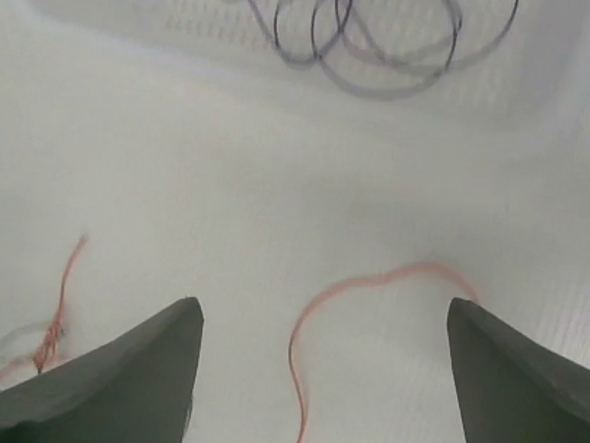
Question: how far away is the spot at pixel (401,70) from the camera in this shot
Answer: 380 millimeters

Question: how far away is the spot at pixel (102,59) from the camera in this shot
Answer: 470 millimeters

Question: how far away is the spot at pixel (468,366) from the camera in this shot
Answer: 128 millimeters

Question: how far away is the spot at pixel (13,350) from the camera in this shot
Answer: 473 millimeters

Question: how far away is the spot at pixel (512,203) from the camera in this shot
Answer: 353 millimeters

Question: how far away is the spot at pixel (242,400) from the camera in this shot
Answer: 401 millimeters

